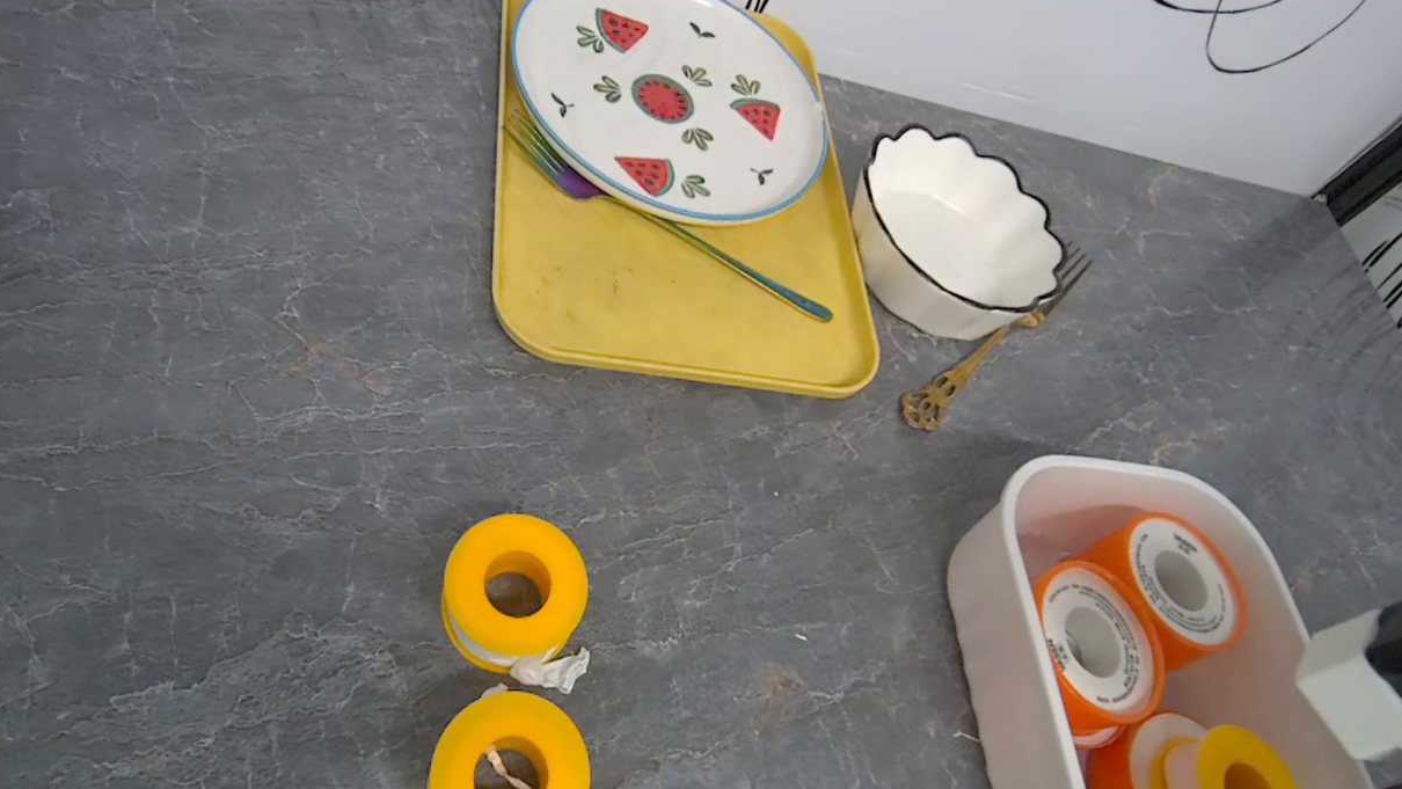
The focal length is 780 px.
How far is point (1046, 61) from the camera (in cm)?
61.7
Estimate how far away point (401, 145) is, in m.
0.431
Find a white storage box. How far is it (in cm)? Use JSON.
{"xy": [1072, 498], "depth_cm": 39.9}
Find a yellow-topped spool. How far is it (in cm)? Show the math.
Pixel: (516, 547)
Edge pixels: (515, 514), (515, 660)
Apparent size = 660 - 514 = 146 px
True size ≈ 5.7 cm
Distance from the camera = focal length · true size / apparent size = 780 · 5.7 / 146 = 30.5 cm
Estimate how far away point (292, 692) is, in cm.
29.7
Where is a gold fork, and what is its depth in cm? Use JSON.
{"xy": [926, 402], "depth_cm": 45.9}
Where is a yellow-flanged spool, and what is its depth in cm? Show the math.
Pixel: (509, 721)
Edge pixels: (429, 783), (590, 783)
Apparent size = 590 - 429 = 161 px
True size ≈ 5.8 cm
Distance from the camera = focal length · true size / apparent size = 780 · 5.8 / 161 = 28.1 cm
